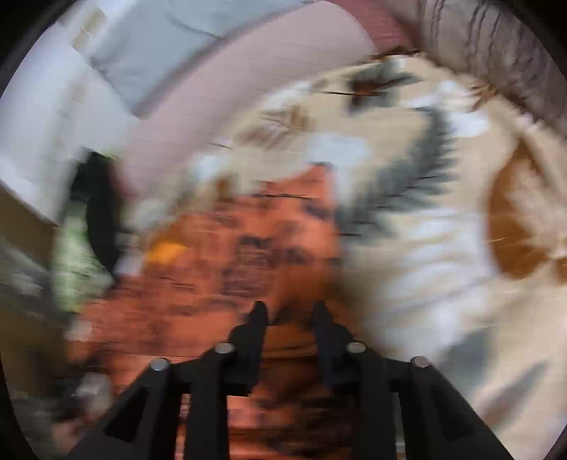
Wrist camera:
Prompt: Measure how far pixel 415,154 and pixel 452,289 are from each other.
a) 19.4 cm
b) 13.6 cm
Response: b

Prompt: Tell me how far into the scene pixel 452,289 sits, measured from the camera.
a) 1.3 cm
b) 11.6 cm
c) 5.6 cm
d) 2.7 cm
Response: b

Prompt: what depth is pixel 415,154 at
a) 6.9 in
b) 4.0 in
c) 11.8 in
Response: a

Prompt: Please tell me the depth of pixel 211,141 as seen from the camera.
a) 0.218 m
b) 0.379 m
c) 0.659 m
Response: b

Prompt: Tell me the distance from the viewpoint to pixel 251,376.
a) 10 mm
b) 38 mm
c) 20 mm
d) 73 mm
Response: d

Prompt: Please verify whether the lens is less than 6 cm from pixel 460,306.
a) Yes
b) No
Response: b

